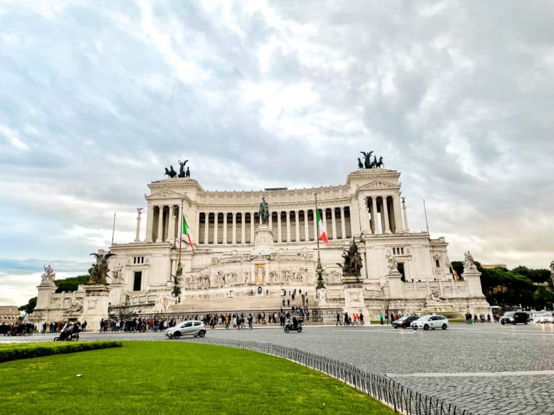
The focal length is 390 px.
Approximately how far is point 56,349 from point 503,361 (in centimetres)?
1585

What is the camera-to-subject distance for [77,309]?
157ft

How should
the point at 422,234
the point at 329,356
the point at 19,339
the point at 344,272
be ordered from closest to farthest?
1. the point at 329,356
2. the point at 19,339
3. the point at 344,272
4. the point at 422,234

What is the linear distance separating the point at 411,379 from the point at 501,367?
3174mm

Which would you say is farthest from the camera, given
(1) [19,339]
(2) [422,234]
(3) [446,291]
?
(2) [422,234]

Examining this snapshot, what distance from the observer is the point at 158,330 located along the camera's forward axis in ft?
116

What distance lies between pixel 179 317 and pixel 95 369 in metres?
28.0

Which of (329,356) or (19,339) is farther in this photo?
(19,339)

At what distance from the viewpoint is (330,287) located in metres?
52.7

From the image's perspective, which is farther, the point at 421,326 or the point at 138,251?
the point at 138,251

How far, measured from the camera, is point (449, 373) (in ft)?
32.6

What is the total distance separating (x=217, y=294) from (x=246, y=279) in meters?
4.71

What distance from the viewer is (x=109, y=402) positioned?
699cm

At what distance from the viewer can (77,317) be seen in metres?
42.2

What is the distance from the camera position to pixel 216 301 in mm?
48500

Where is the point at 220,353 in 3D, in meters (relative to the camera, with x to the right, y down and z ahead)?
(-2.08, 5.40, 14.54)

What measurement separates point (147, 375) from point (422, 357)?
866cm

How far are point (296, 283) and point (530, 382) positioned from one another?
154 feet

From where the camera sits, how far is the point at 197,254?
78.6 metres

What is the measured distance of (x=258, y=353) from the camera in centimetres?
1490

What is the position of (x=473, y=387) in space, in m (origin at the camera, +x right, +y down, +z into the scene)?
(4.11, 3.78, 8.27)

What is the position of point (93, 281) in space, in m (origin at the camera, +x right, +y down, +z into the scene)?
(-16.96, 6.87, 36.41)

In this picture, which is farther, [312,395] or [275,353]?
[275,353]
